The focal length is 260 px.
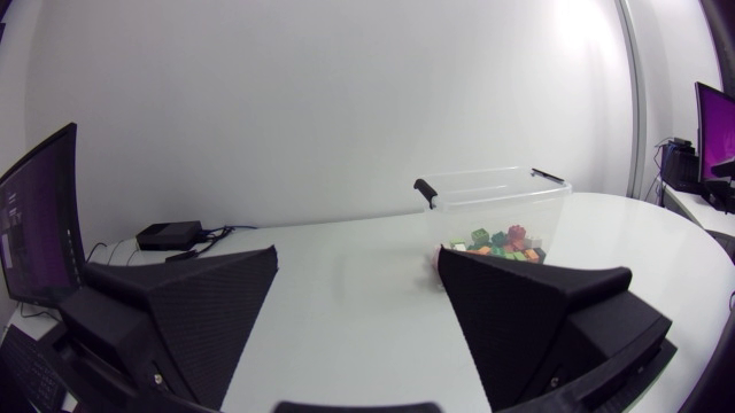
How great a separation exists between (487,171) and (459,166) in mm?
264

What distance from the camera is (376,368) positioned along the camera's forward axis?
11.21 inches

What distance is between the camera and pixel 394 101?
0.72 meters

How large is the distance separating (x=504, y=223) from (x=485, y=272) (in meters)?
0.37

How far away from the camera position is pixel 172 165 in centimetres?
74.2

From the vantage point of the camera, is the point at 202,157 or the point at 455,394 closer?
the point at 455,394

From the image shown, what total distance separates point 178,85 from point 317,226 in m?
0.67

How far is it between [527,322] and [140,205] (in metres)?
1.16

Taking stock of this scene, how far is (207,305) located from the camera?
0.06 metres

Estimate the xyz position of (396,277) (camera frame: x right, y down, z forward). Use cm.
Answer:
(8.0, 17.9, 49.2)

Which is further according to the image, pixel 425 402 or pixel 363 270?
pixel 363 270

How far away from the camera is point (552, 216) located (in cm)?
37.5

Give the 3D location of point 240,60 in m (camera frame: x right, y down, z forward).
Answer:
(-0.351, -0.384, 0.664)

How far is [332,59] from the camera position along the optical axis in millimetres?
680

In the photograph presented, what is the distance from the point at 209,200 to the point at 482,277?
2.922ft

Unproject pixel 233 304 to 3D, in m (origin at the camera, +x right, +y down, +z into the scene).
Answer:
(-0.038, 0.036, 0.067)

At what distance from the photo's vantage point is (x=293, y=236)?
723mm

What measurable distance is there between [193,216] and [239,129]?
36.6 centimetres

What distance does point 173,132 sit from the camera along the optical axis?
27.95 inches

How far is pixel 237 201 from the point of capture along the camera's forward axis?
785 millimetres

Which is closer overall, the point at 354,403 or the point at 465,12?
the point at 354,403

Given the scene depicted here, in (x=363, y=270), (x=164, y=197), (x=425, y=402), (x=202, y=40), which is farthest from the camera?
(x=164, y=197)

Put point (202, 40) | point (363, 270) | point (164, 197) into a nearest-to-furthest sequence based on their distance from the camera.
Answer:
1. point (363, 270)
2. point (202, 40)
3. point (164, 197)
